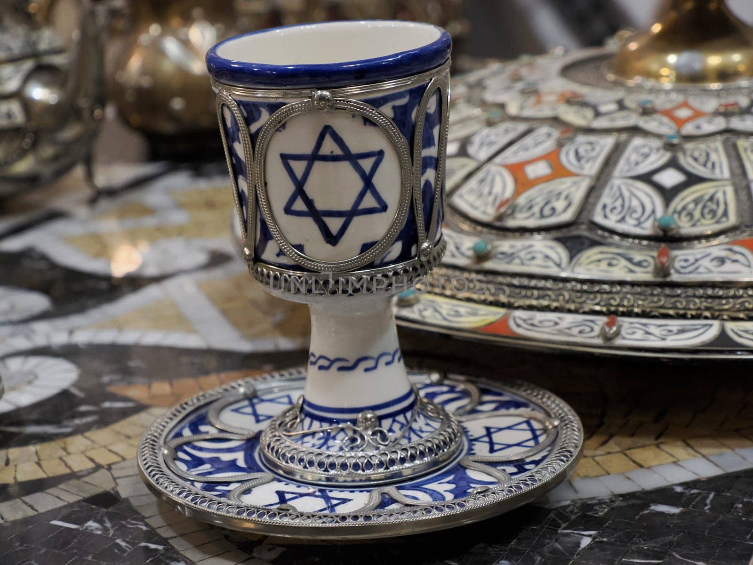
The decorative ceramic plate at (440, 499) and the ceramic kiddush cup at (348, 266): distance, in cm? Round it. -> 7 cm
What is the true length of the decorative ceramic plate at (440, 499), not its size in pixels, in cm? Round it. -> 14 cm
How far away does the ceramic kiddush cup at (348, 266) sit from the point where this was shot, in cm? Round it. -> 46 cm
